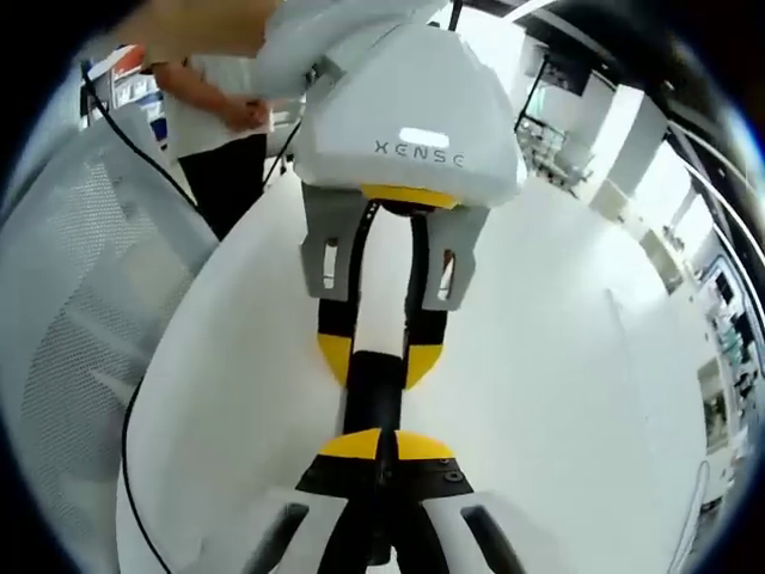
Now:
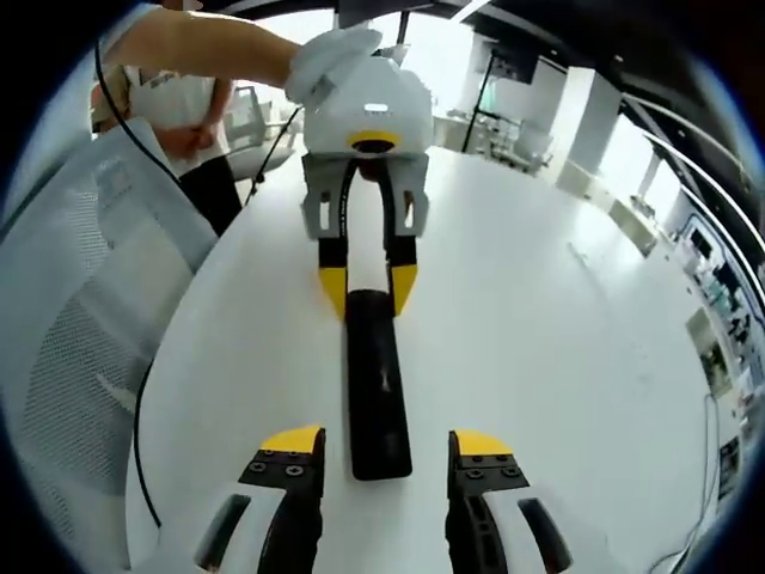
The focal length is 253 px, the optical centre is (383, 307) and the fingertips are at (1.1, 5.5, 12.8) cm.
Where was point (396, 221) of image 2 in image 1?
[426, 289]
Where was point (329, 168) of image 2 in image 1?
[340, 202]
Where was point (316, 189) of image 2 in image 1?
[319, 232]
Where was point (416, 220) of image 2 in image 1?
[454, 289]
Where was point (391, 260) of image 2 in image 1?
[411, 332]
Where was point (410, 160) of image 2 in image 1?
[461, 209]
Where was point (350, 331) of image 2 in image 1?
[350, 399]
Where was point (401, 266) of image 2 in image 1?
[421, 345]
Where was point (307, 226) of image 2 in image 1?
[306, 278]
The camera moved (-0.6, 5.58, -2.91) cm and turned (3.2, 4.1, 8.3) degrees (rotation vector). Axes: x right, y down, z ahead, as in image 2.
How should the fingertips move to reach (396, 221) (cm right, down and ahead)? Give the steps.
In image 1: (426, 289)
Lens distortion: small
Without the rotation = (426, 289) rotated by (-3.2, -4.1, -8.3) degrees = (406, 299)
Disparity in y = 299 - 221 = 78 px
Pixels from centre = 299 - 307 = -8 px
Depth = (focal length · move down - pixels from centre · move ahead) / disparity = (253 · 5.58 - (-8) · (-2.91)) / 78 = (1411.74 - 23.28) / 78 = 1388.46 / 78 = 17.8 cm
Right of the camera ≈ 0.9 cm
Down from the camera ≈ -6.3 cm
Offset = (right, down, depth) - fingertips = (0.9, -6.3, 17.8) - (1.1, 5.5, 12.8) = (-0.2, -11.8, 5.0) cm
Between the fingers? no
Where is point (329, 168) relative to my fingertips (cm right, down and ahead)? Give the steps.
In image 1: (340, 202)
Lens distortion: too large to triangulate
Estimated depth ≈ 15.3 cm
Right of the camera ≈ -3.7 cm
Down from the camera ≈ -9.7 cm
Offset = (right, down, depth) - fingertips = (-3.7, -9.7, 15.3) - (1.1, 5.5, 12.8) = (-4.8, -15.2, 2.5) cm
Between the fingers? no
